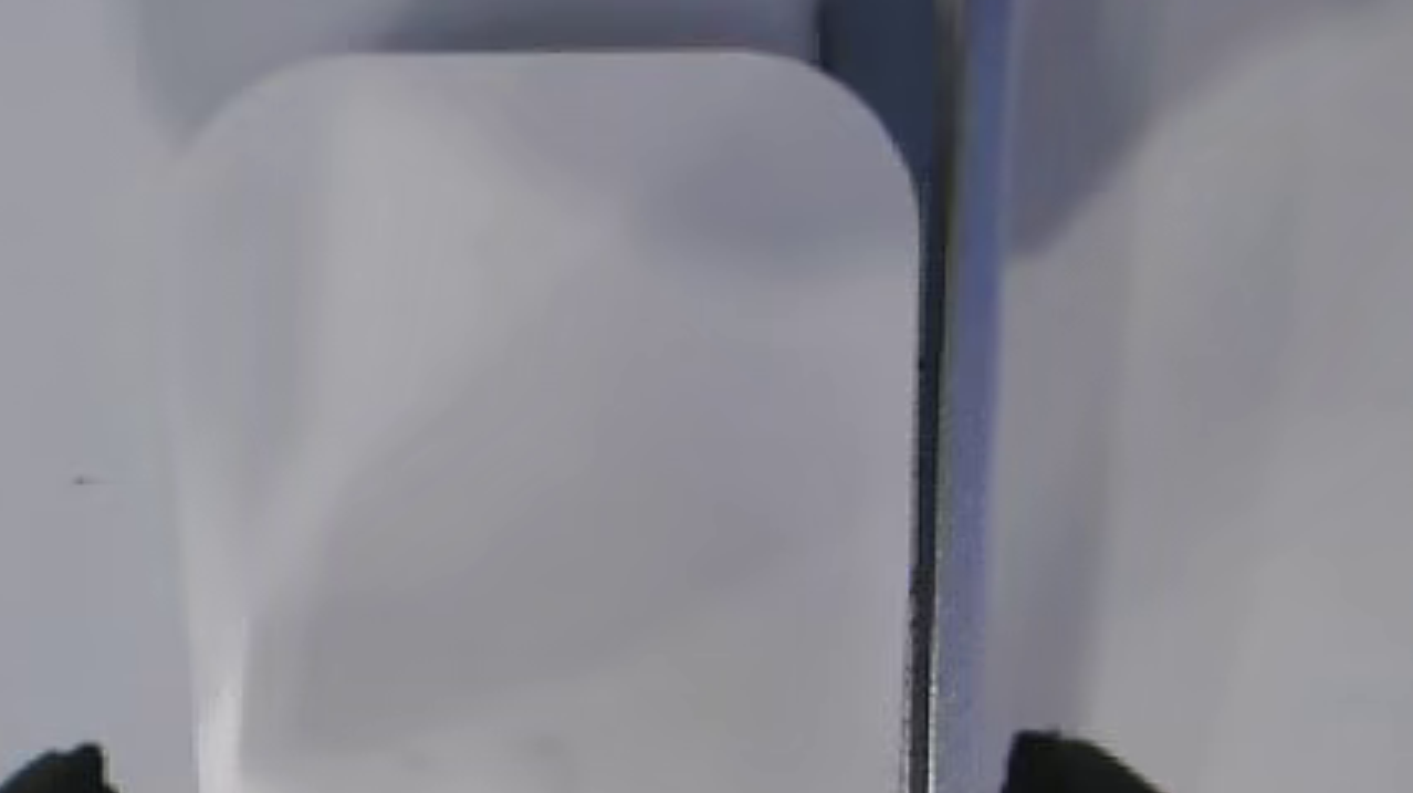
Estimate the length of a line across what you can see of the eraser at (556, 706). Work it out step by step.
Real size ≈ 6.3 cm
Edges: (200, 706), (900, 706)
Size in the image = 900 − 200 = 700 px
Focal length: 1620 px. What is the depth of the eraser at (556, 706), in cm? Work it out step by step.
Distance from the camera = focal length × real size / size in the image = 1620 × 6.3 / 700 = 14.6 cm
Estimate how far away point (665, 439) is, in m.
0.142
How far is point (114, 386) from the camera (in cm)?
16.9
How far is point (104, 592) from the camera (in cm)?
17.5
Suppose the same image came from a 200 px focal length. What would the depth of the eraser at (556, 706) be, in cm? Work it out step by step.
Distance from the camera = focal length × real size / size in the image = 200 × 6.3 / 700 = 1.8 cm
